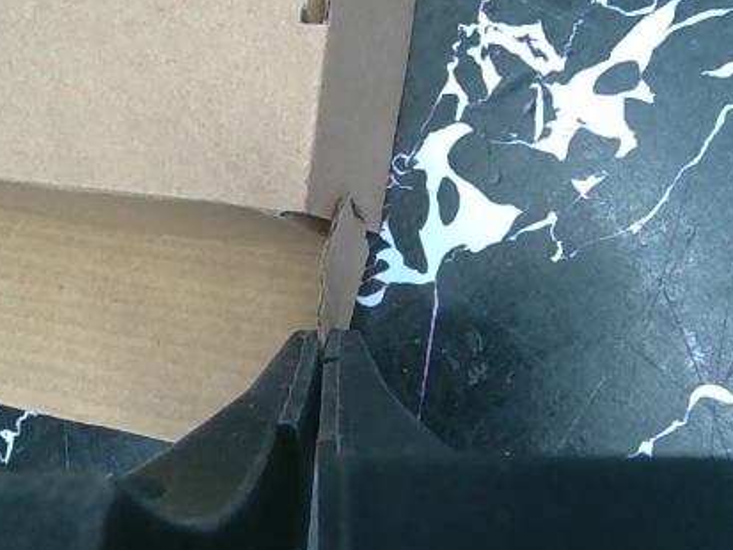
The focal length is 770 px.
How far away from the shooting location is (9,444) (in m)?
0.19

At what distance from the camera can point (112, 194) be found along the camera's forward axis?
0.13 m

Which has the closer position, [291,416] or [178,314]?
[291,416]

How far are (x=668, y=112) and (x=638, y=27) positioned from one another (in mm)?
19

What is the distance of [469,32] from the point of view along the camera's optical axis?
0.17m

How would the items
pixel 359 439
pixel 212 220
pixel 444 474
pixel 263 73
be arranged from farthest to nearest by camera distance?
1. pixel 212 220
2. pixel 263 73
3. pixel 359 439
4. pixel 444 474

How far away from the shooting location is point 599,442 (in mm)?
158

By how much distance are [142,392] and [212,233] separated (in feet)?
0.14

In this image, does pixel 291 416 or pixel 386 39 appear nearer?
pixel 291 416

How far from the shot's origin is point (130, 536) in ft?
0.12

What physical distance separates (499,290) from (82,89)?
3.57 inches

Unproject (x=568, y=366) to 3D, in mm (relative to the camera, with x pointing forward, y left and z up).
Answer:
(160, -42, -19)

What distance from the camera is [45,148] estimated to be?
13.2cm

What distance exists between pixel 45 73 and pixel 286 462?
0.287 feet

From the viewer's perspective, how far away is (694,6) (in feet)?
0.51

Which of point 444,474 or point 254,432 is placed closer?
point 444,474

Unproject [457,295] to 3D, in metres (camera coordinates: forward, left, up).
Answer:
(0.166, -0.019, -0.004)

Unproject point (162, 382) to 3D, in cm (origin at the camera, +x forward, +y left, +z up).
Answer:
(17.5, 4.6, -2.4)

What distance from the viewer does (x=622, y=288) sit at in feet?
0.52

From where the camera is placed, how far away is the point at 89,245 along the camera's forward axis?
179 millimetres

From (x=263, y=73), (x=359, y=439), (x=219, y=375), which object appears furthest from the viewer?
(x=219, y=375)

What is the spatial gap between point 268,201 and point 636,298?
0.265 ft

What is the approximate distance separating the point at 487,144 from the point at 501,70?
0.02m
